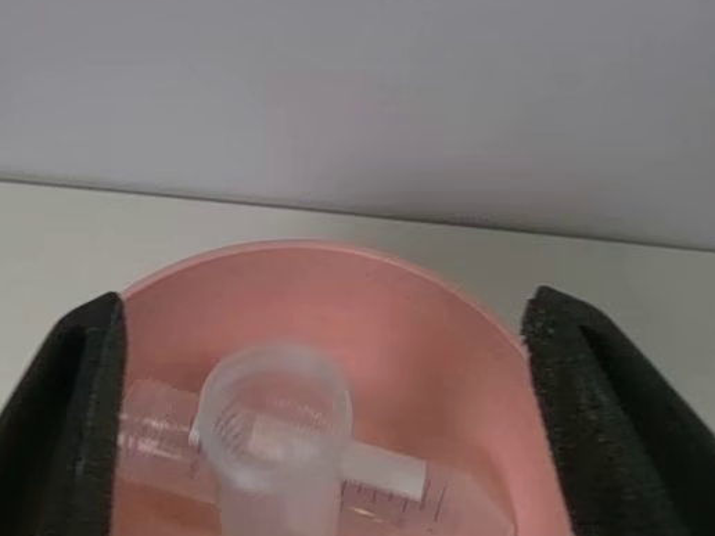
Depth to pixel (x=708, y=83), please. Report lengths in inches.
About 11.1 inches.
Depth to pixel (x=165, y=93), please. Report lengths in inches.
About 12.0 inches.
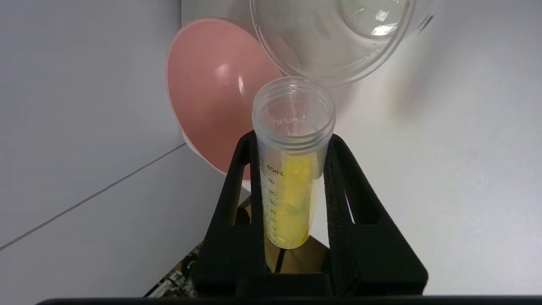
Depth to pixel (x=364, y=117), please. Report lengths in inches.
About 10.2 inches.
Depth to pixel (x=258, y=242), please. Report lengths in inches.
About 2.9 inches.
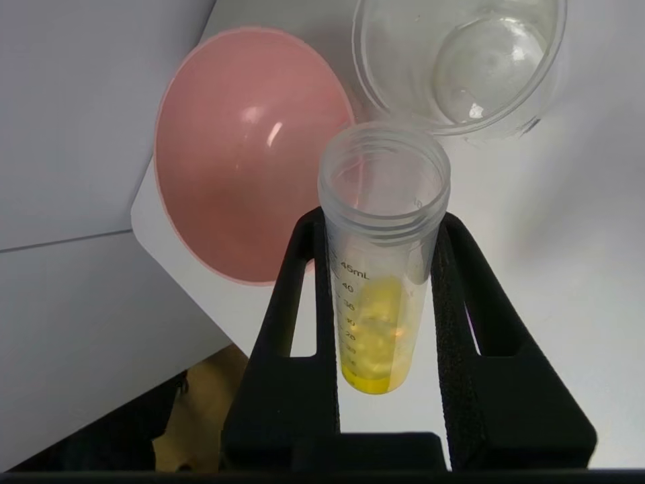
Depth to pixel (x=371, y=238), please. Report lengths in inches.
About 4.2 inches.
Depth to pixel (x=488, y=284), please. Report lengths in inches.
About 3.7 inches.
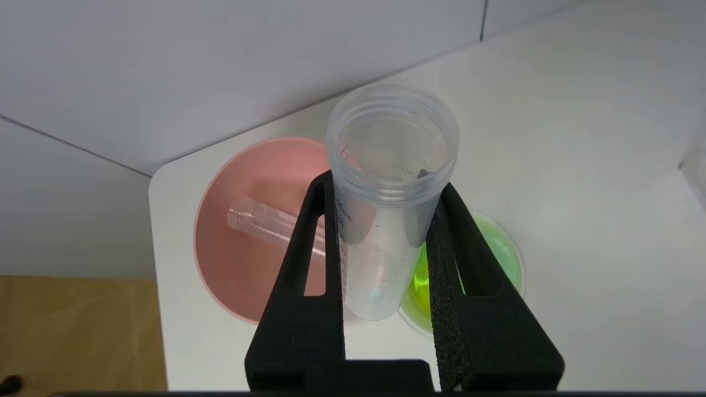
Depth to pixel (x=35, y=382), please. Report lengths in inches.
About 51.1 inches.
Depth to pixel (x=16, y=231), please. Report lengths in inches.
About 18.8 inches.
